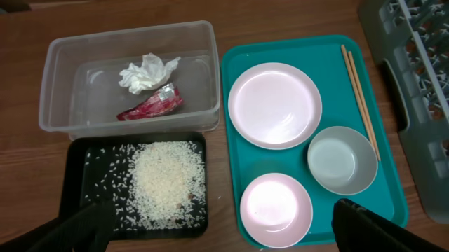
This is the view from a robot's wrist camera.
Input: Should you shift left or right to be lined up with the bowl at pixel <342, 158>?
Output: Right.
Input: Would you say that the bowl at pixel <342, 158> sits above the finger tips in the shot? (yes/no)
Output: Yes.
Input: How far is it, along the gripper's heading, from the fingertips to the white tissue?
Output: ~38.7 centimeters.
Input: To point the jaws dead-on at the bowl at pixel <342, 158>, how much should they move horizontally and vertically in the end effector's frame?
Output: Right: 22.6 centimeters, down: 17.6 centimeters.
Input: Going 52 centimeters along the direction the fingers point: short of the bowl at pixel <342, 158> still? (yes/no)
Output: No.
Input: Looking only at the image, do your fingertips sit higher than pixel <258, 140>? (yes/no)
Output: No.
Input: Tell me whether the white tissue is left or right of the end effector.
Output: Left.
